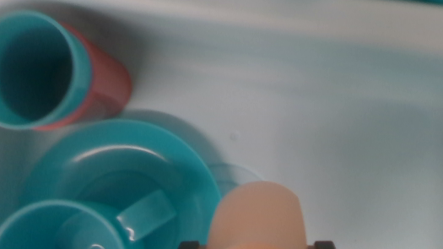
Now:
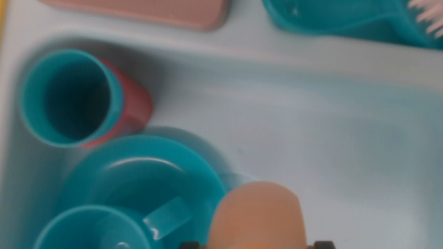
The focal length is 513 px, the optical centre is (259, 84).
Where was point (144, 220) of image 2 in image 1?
[118, 218]
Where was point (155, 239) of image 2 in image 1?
[131, 240]
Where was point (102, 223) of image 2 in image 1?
[72, 221]
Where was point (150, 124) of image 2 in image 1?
[129, 107]
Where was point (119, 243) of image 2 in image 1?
[92, 245]
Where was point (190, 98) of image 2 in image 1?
[175, 77]
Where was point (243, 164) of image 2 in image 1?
[236, 152]
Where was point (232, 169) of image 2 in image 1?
[224, 158]
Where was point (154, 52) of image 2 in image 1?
[130, 18]
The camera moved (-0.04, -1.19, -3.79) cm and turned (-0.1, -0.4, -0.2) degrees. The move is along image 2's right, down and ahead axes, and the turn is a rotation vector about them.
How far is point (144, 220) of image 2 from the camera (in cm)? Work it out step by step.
Match in image 1: (118, 218)
Lens distortion: small
Without the rotation = (118, 218) rotated by (0.1, 0.4, 0.2) degrees = (121, 216)
Shift in x = 121 - 144 = -23 px
Pixels from centre = 121 - 259 = -138 px
Depth = (focal length · move right - pixels from centre · move ahead) / shift = (513 · (-0.04) - (-138) · (-3.79)) / (-23) = (-20.52 - 523.02) / (-23) = -543.54 / (-23) = 23.6 cm
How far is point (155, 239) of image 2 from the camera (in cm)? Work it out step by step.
Match in image 1: (131, 240)
Lens distortion: small
Without the rotation = (131, 240) rotated by (0.1, 0.4, 0.2) degrees = (134, 238)
Shift in x = 134 - 155 = -21 px
Pixels from centre = 134 - 259 = -125 px
Depth = (focal length · move right - pixels from centre · move ahead) / shift = (513 · (-0.04) - (-125) · (-3.79)) / (-21) = (-20.52 - 473.75) / (-21) = -494.27 / (-21) = 23.5 cm
